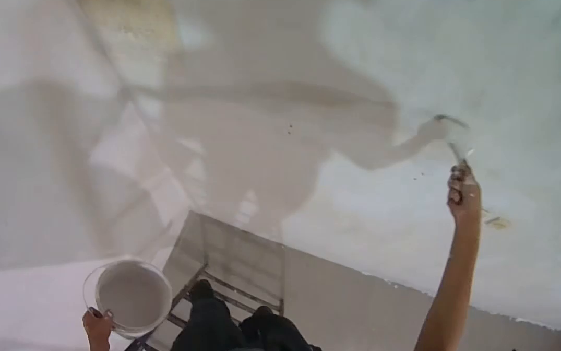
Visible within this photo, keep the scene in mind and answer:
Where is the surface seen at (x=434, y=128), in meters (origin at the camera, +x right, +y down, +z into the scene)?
(0.358, -0.102, 0.670)

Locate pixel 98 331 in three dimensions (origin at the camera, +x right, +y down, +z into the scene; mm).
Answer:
(-350, 327, 521)

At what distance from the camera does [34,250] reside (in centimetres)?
72.3

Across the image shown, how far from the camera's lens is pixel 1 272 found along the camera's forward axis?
23.92 inches

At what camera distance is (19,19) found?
43.5 cm

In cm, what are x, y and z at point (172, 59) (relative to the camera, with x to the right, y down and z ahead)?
(-25.8, -29.0, 73.0)

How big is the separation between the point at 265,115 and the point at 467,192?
22.19 inches

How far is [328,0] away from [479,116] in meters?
0.37

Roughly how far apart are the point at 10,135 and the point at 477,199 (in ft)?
3.13

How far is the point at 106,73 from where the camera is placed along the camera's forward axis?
78.6cm

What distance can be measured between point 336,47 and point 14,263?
3.262ft

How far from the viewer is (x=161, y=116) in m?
1.03

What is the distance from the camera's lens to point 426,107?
622 millimetres

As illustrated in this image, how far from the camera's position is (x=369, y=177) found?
1004 millimetres

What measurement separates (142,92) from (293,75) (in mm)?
504

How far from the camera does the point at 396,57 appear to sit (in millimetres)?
538

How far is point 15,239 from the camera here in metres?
0.64
